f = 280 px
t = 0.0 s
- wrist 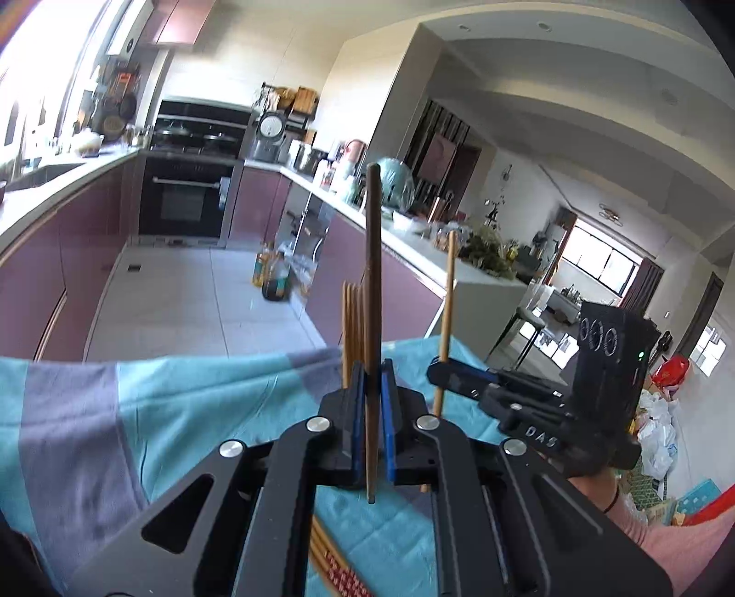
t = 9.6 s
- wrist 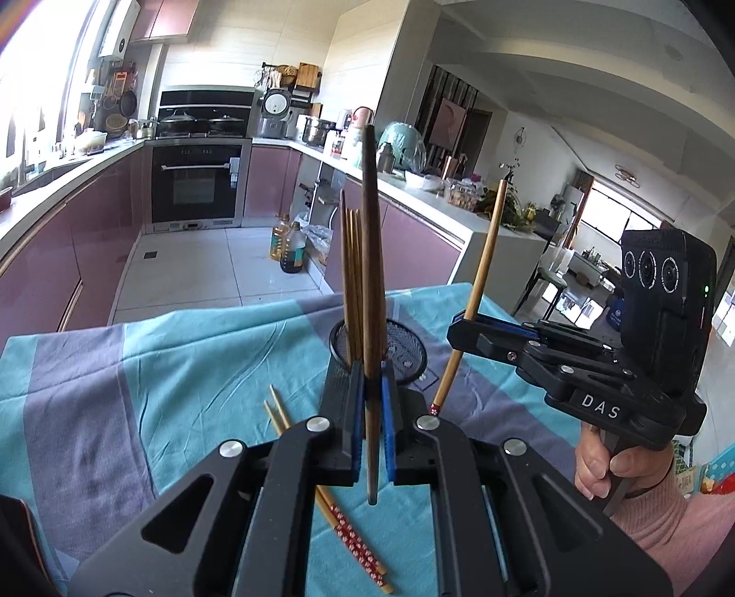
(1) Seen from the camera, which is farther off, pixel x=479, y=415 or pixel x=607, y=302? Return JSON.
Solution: {"value": "pixel x=607, y=302"}
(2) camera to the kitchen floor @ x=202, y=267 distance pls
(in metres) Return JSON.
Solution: {"value_m": 1.65}
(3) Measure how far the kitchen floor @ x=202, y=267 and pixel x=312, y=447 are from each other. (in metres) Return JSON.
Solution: {"value_m": 1.94}
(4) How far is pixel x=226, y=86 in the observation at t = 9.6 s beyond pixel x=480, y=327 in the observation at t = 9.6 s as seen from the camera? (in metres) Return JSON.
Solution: {"value_m": 1.58}
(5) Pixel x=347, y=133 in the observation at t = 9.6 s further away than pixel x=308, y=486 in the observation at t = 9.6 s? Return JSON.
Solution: {"value": true}
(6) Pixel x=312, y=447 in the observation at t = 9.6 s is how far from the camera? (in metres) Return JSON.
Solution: {"value_m": 0.07}
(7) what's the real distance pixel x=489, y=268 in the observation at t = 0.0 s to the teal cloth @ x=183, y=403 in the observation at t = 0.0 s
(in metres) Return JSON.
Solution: {"value_m": 1.11}
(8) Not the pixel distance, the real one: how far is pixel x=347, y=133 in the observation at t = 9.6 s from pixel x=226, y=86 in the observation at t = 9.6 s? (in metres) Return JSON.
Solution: {"value_m": 1.34}
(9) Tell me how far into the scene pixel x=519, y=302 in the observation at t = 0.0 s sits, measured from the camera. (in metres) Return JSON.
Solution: {"value_m": 1.19}
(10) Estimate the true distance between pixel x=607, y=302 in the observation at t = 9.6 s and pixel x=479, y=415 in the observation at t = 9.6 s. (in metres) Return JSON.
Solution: {"value_m": 4.31}
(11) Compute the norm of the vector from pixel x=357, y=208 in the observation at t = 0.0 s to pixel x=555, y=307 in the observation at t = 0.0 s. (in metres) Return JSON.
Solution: {"value_m": 4.40}
